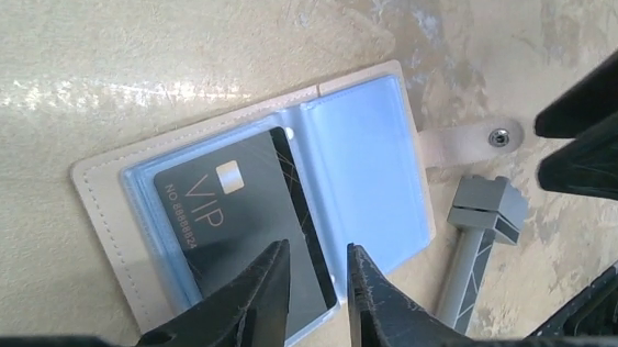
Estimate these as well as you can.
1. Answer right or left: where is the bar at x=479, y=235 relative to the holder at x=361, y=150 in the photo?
right
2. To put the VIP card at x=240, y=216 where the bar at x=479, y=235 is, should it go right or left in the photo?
right
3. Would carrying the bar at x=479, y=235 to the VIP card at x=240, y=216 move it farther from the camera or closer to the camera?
closer
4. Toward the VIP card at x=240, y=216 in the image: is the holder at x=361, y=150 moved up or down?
down
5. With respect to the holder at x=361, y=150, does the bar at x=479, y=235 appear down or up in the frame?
down
